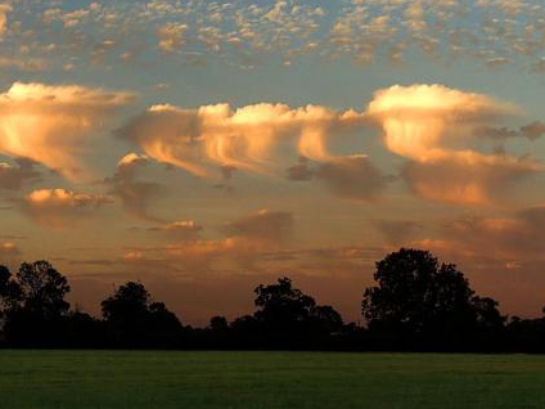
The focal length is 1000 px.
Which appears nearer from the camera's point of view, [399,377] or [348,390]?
[348,390]

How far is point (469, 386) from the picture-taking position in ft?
104

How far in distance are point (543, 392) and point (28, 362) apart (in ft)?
110

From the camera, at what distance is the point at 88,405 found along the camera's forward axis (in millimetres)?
23046

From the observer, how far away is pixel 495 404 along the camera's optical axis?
24.2 m

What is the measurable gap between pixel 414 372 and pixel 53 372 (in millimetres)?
15056

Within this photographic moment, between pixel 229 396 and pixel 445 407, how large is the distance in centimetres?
592

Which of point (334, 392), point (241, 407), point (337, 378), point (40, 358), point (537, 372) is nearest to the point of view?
point (241, 407)

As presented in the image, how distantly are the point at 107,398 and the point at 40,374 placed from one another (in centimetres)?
1373

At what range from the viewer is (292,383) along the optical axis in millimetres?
32105

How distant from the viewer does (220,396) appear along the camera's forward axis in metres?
26.2

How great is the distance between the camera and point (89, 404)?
2339 centimetres

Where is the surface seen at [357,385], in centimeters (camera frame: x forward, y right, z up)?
(3160, 269, -568)

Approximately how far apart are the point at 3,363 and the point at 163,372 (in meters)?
15.6

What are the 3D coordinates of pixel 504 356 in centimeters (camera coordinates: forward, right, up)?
(7709, 1783, -1171)

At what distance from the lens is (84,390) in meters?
28.4

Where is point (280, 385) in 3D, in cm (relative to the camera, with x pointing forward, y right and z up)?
(3140, 26, -565)

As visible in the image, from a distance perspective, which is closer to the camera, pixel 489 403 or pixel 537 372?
pixel 489 403

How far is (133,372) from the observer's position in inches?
1588

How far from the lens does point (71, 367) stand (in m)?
46.4

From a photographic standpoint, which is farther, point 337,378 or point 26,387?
point 337,378

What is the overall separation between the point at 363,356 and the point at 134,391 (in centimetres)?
4579

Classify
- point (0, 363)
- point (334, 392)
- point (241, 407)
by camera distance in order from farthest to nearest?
point (0, 363), point (334, 392), point (241, 407)
